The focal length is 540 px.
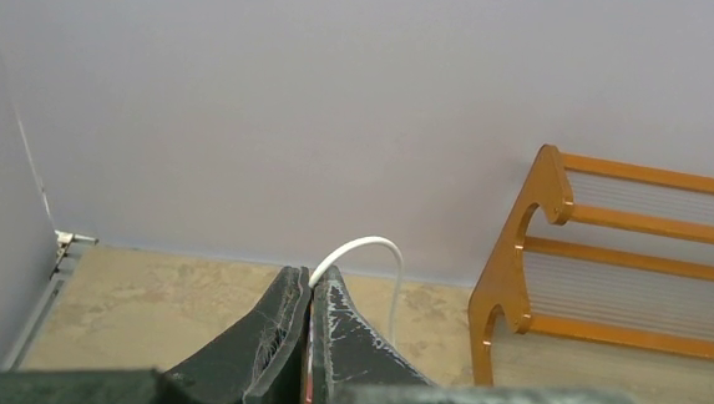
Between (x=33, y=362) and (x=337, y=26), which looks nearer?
(x=337, y=26)

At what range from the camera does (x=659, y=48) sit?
560 millimetres

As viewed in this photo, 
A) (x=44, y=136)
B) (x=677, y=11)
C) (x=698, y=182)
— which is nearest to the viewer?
(x=677, y=11)

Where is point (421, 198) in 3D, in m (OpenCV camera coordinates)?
(0.086, -0.005, 0.717)

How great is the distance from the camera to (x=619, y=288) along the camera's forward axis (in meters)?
0.705

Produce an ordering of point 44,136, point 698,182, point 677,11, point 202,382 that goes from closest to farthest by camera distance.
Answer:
point 202,382
point 677,11
point 698,182
point 44,136

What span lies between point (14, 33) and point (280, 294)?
0.621 m

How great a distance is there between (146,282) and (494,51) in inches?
21.68

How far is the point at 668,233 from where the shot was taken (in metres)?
0.547

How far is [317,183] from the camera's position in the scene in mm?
706

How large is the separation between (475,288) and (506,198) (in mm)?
144

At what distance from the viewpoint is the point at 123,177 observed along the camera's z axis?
0.712 meters

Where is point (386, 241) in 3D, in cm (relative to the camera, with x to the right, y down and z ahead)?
(4.0, 5.2, 72.7)

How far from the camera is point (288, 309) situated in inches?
4.18

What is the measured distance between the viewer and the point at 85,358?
65.4 centimetres

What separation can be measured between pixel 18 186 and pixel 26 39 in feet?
0.652

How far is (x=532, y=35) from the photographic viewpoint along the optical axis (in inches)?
21.85

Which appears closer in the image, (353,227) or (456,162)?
(456,162)

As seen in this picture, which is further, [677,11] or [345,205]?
[345,205]

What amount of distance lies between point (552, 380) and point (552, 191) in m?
0.314

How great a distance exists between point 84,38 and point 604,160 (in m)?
0.595

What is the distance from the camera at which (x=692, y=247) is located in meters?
0.707

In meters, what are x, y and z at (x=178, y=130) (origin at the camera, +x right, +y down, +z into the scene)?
(-0.221, -0.089, 0.655)
